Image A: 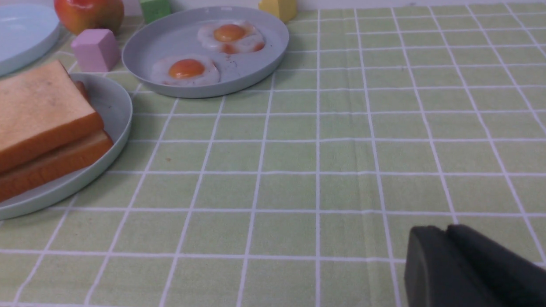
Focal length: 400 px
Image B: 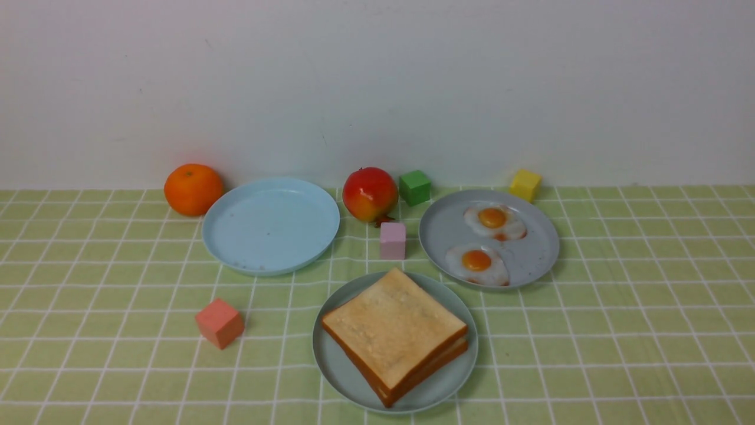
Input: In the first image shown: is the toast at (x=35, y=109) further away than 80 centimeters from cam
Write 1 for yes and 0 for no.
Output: 0
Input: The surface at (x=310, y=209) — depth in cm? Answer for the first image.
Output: I'd say 29.5 centimeters.
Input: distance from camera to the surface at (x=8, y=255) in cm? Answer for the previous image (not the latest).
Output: That's 28.6 centimeters.
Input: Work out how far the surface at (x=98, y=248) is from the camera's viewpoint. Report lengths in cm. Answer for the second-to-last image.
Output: Depth: 28.5 centimeters.
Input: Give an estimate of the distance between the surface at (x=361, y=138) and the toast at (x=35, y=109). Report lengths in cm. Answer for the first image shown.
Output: The distance is about 27.6 centimeters.
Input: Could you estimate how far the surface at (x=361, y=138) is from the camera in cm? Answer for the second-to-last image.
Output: It's roughly 34.8 centimeters from the lens.
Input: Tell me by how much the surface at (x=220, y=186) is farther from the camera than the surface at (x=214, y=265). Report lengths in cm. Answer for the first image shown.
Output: 5.3 centimeters.
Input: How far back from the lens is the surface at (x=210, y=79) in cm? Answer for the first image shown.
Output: Its depth is about 42.6 centimeters.
